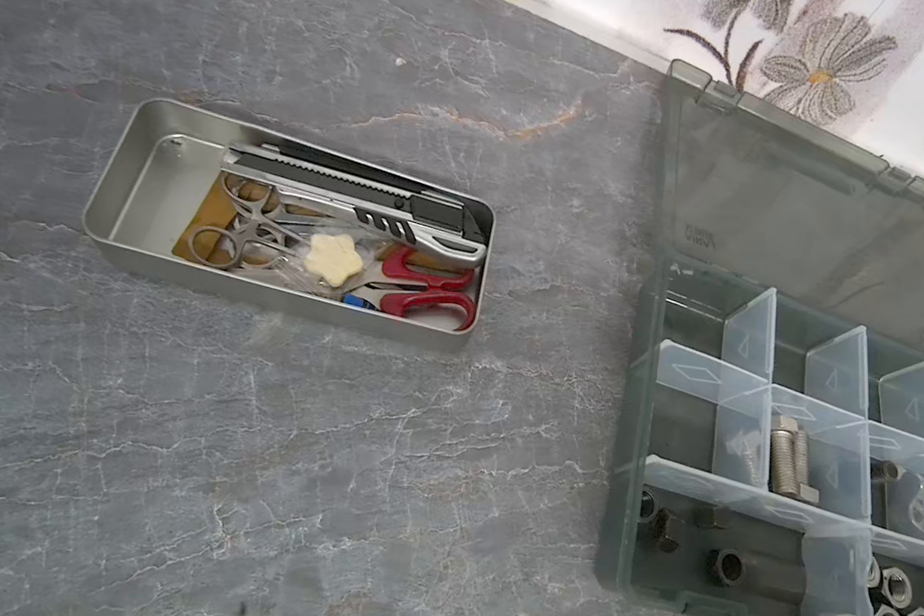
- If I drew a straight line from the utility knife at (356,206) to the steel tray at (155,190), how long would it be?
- 107 millimetres
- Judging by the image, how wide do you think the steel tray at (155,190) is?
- 92 millimetres
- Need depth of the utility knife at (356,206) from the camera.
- 312 millimetres
